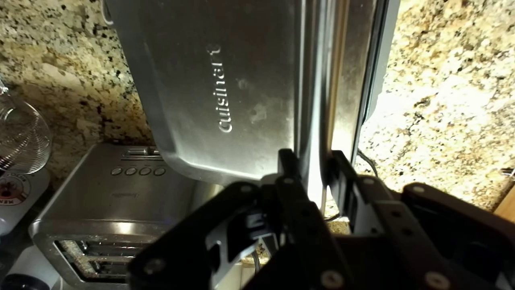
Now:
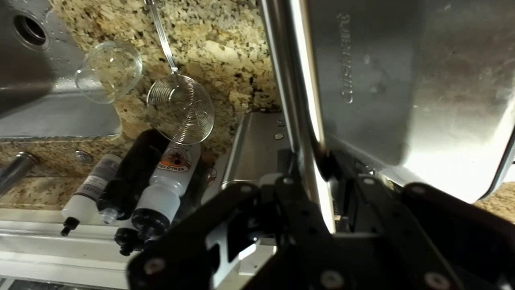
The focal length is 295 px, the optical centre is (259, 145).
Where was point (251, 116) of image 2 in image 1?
[100, 147]
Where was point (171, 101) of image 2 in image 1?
[8, 124]
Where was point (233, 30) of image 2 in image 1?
[72, 56]
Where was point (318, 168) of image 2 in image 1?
moved
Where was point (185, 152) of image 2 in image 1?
[21, 182]
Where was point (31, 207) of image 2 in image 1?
out of view
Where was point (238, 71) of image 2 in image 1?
[83, 98]
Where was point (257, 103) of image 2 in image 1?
[109, 134]
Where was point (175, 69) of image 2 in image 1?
[5, 89]
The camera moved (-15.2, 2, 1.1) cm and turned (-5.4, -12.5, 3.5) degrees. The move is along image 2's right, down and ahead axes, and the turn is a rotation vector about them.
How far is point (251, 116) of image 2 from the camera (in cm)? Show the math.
Match in image 1: (100, 147)
Lens distortion: small
Corrected for the turn = (100, 147) rotated by (5.4, 12.5, -3.5) degrees = (175, 127)
Shift in x = 175 - 251 = -76 px
Pixels from centre = 175 - 259 = -84 px
Depth = (focal length · move right - pixels from centre · move ahead) / shift = (295 · (-15.2) - (-84) · 1.1) / (-76) = (-4484 - (-92.4)) / (-76) = -4391.6 / (-76) = 57.8 cm
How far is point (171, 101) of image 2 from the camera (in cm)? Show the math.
Match in image 1: (8, 124)
Lens distortion: small
Corrected for the turn = (8, 124) rotated by (5.4, 12.5, -3.5) degrees = (100, 112)
Shift in x = 100 - 171 = -71 px
Pixels from centre = 100 - 259 = -159 px
Depth = (focal length · move right - pixels from centre · move ahead) / shift = (295 · (-15.2) - (-159) · 1.1) / (-71) = (-4484 - (-174.9)) / (-71) = -4309.1 / (-71) = 60.7 cm
